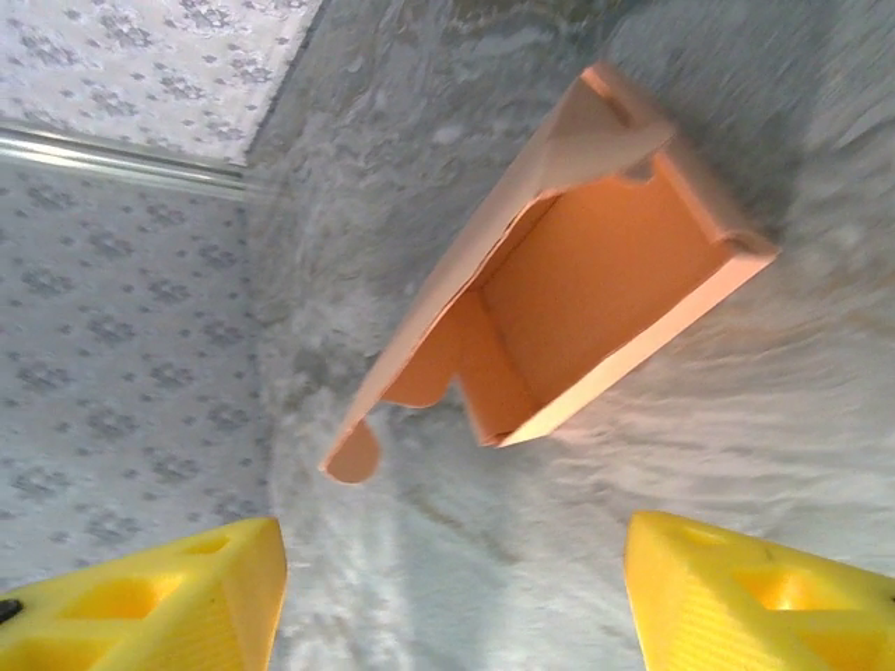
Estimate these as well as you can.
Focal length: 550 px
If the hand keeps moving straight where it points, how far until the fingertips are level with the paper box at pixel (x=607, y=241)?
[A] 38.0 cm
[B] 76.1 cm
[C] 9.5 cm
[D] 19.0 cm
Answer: D
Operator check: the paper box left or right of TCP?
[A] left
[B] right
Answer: B
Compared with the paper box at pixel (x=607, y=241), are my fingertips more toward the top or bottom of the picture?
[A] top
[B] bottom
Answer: B
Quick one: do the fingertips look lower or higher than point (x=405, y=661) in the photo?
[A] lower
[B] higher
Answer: B
